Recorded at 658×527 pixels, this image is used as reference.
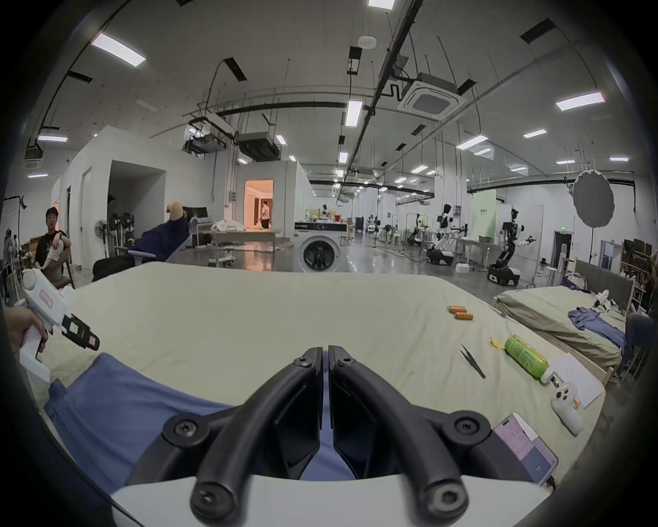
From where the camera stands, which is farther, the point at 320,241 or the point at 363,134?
the point at 363,134

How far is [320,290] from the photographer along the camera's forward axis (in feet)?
2.666

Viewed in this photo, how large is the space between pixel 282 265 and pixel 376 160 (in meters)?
7.691

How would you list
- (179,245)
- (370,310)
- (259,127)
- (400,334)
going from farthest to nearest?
(259,127)
(179,245)
(370,310)
(400,334)

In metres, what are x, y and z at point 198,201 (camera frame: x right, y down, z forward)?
(-4.449, -2.112, 5.485)

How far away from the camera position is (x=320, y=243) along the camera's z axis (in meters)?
2.203

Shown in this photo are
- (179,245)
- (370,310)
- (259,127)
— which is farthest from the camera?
(259,127)

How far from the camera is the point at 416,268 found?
4.059m

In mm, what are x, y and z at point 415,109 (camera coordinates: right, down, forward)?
(1703, -3042, 2809)

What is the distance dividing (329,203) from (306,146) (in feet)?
10.329

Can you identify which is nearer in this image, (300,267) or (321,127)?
(300,267)

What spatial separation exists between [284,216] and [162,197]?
4235mm

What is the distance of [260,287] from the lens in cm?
80.9

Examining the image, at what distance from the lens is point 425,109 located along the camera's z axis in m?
2.727

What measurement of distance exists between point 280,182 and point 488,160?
31.413ft

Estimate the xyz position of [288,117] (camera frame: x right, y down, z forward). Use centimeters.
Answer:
(-167.2, -591.9, 636.8)

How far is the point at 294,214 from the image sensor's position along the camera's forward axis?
6.857 meters

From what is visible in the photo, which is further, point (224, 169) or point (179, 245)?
point (224, 169)

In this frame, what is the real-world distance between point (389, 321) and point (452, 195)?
7.328 meters

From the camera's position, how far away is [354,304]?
0.688 metres

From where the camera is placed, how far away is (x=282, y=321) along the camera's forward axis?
0.537 m

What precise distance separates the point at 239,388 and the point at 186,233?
1764 mm

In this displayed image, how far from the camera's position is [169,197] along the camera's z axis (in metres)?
4.138
